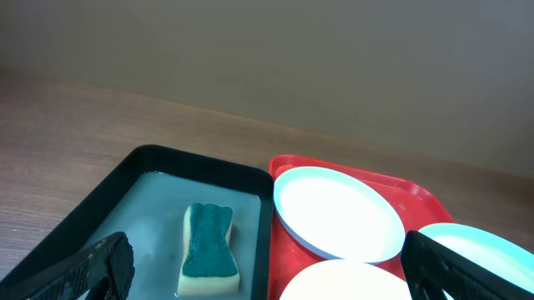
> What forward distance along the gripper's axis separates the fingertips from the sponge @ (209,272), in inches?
3.7in.
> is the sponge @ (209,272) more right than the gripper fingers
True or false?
False.
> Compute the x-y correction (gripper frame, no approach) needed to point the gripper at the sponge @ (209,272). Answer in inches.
Left by 2.0in and down by 5.0in.
